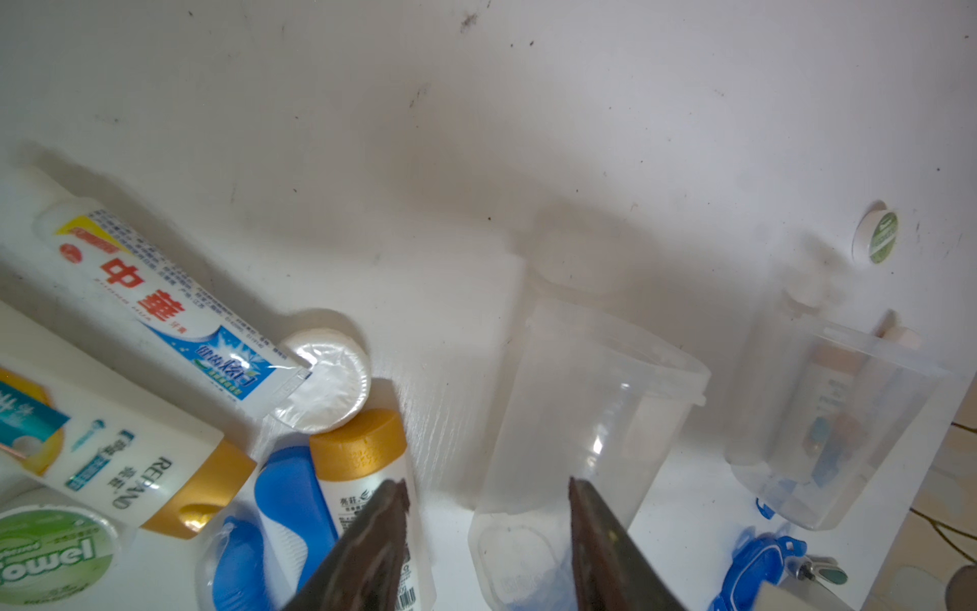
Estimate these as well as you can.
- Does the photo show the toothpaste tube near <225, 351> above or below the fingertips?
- above
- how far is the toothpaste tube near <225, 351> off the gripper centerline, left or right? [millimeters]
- 102 millimeters left
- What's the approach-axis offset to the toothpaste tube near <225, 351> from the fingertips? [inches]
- 2 inches
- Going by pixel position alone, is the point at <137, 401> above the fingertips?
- yes
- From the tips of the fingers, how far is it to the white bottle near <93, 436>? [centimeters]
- 14 centimeters
